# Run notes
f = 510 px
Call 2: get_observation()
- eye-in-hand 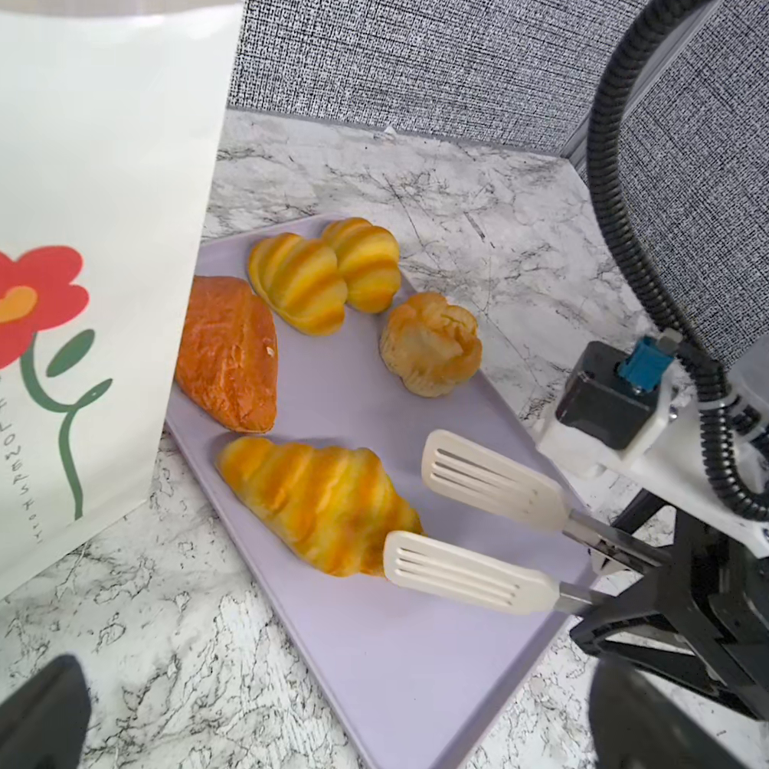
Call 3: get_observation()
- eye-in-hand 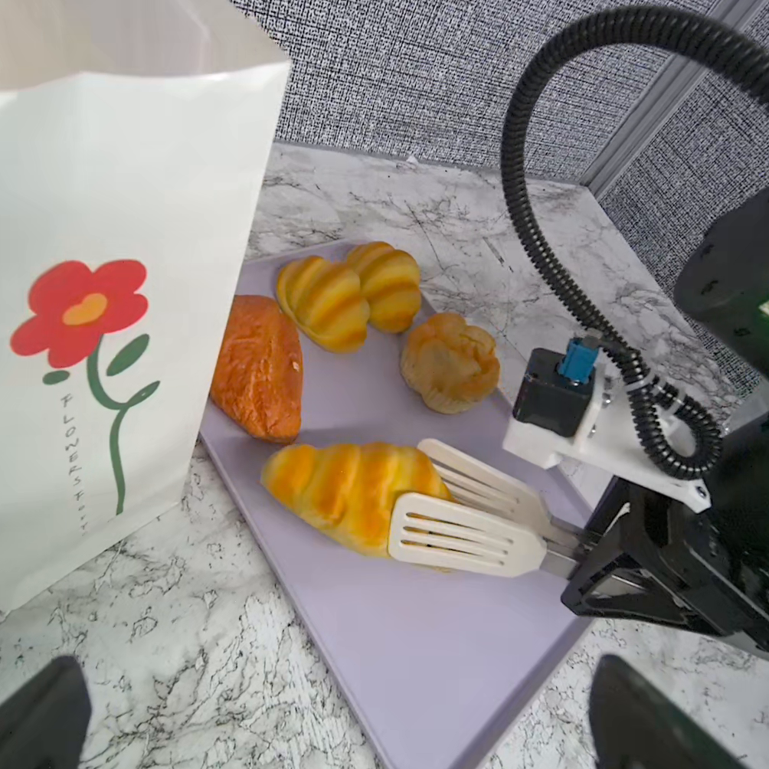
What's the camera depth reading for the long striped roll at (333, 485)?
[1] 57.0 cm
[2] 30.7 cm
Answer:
2
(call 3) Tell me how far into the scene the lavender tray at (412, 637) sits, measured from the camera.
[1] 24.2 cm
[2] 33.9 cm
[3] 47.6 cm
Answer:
2
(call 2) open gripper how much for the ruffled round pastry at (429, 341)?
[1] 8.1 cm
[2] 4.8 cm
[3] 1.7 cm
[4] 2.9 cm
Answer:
1
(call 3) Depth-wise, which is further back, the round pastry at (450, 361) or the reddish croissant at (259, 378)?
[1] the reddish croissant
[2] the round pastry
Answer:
2
